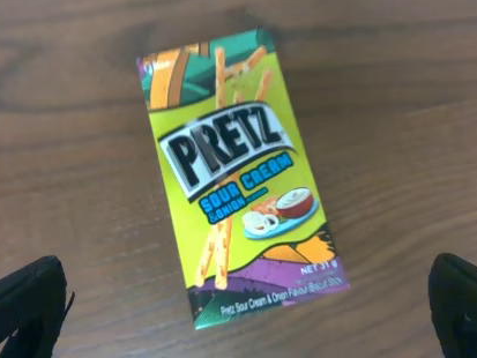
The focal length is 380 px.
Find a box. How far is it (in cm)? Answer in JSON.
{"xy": [261, 261], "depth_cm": 18.5}
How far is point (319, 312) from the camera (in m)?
0.208
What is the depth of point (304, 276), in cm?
18.4
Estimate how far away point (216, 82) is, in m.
0.209
